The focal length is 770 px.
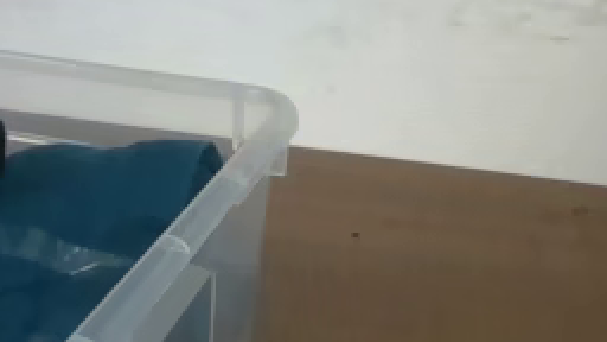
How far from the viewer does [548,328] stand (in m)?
0.43

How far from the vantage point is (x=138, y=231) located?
0.31 m

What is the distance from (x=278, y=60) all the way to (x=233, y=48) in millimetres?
37

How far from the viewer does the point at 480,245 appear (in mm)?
515

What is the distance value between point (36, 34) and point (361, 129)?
276 millimetres

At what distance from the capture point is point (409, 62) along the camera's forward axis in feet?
1.99

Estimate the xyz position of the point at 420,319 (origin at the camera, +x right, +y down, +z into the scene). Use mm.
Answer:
(68, 86, 437)

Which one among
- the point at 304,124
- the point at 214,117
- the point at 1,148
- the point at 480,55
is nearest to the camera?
the point at 1,148

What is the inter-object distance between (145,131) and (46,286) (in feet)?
0.34

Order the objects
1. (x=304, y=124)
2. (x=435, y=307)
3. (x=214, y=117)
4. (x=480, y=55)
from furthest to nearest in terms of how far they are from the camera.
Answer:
(x=304, y=124) > (x=480, y=55) > (x=435, y=307) > (x=214, y=117)

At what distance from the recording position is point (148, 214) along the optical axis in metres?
0.31

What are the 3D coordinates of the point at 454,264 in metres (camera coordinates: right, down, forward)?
(0.098, 0.061, 0.491)

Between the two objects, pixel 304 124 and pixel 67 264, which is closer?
pixel 67 264

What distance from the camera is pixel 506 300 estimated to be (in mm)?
456

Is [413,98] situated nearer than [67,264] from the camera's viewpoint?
No

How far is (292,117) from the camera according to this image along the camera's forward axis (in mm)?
336

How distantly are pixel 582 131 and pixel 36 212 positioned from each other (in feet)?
1.45

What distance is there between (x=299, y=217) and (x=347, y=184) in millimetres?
69

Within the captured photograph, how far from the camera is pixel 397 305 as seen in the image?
44.8 cm

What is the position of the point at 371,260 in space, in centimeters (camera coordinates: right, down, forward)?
(4.4, 5.8, 49.3)

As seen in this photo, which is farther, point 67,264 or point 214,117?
point 214,117

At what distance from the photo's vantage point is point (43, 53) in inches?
26.04

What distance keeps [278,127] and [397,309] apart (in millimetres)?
170
